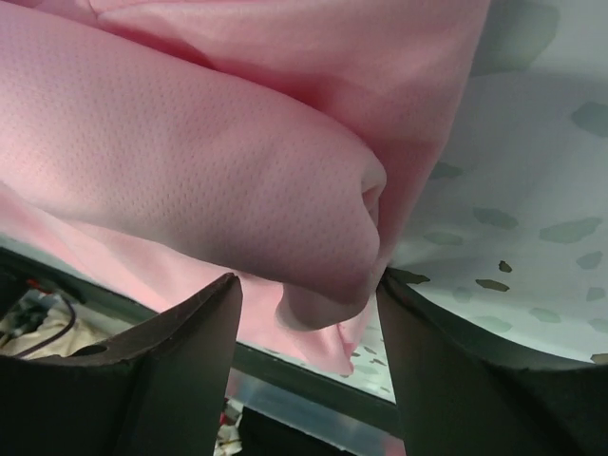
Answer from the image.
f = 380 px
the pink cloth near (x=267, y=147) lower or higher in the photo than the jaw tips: higher
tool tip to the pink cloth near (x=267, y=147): 79 mm
